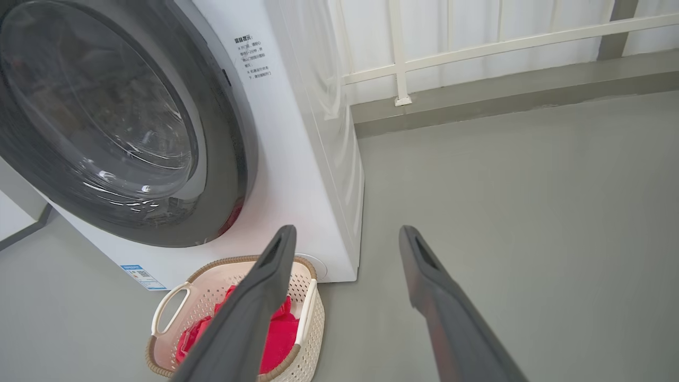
How far off is the spot at pixel (305,181) from whoever took this picture in metres? -> 0.431 metres
What's the depth of the white rail near (477,50) in this frame in metres? -> 1.142 metres
what is distance of the spot at pixel (495,259) to the camera
Give it in metres. -> 0.585 metres
Any idea how far the spot at pixel (495,259) is from the white rail near (477,50) in metres? -> 1.022 metres
What's the depth of the spot at pixel (408,98) in this frame in metres? -> 1.245 metres
So how much further back is the spot at pixel (567,17) than the spot at pixel (149,139), then in metres? -> 0.565 metres
What's the distance to the spot at pixel (455,53) from the camera position in metres? -> 1.156 metres
